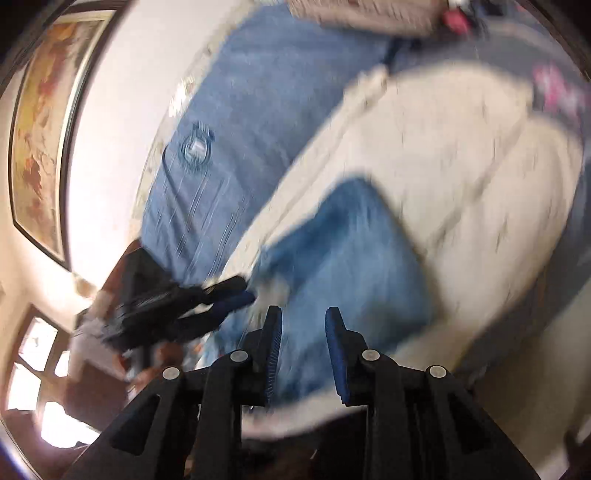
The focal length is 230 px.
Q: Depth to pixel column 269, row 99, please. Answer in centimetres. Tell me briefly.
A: Approximately 50.5cm.
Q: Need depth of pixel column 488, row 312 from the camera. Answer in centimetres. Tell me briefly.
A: About 11.8cm.
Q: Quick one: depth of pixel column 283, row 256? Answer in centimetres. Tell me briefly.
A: Depth: 31.2cm.
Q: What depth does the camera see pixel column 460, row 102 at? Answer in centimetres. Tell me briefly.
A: Roughly 16.7cm.
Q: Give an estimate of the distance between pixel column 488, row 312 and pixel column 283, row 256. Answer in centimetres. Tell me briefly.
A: 25.3cm or so.
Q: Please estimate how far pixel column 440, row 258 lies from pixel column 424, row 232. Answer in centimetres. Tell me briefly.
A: Best guess: 2.9cm.
